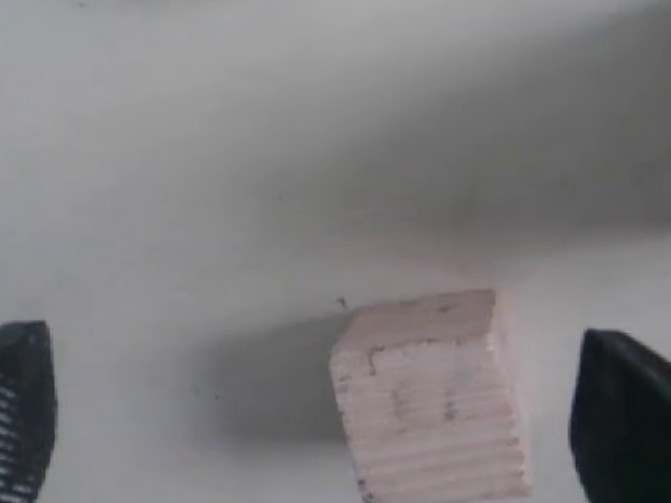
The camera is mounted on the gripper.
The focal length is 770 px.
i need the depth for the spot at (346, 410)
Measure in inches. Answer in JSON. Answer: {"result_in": 9.2}
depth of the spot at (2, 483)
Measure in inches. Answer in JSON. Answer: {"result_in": 4.1}
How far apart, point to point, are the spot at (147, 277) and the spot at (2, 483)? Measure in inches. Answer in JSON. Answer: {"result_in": 7.7}
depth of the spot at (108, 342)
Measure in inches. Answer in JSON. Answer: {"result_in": 12.1}
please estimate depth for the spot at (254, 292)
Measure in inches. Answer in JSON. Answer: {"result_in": 11.3}
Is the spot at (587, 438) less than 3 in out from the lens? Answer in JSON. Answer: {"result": false}
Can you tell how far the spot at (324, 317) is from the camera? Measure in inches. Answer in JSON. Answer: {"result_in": 11.1}
